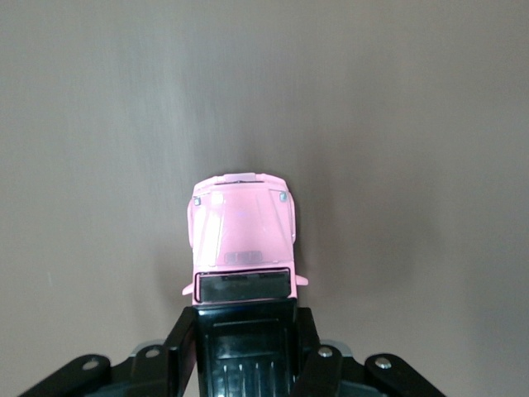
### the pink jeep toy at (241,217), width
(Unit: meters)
around 0.050 meters

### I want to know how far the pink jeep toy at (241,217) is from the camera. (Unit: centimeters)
around 14.6 centimeters

